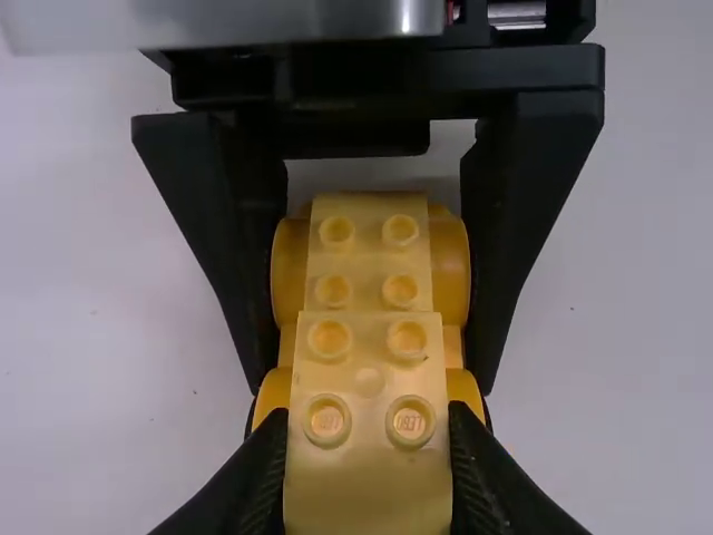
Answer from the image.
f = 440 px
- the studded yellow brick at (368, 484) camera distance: 8.1 cm
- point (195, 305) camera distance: 15.0 cm
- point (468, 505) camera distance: 7.1 cm
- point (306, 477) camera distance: 8.2 cm
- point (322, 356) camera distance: 9.1 cm
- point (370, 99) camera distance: 8.7 cm
